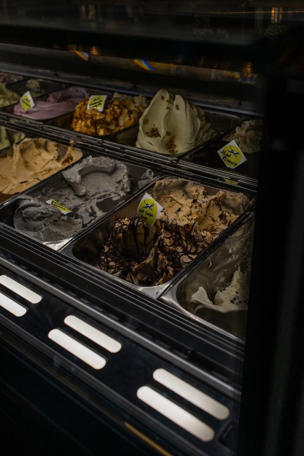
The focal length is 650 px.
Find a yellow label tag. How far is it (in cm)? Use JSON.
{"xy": [149, 209], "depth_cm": 108.4}
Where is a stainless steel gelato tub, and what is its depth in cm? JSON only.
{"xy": [105, 230], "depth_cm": 112.6}
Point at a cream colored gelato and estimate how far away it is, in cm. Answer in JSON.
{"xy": [172, 125], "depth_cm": 137.9}
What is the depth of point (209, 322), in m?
0.886
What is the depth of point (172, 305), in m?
0.921
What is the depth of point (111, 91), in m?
1.603
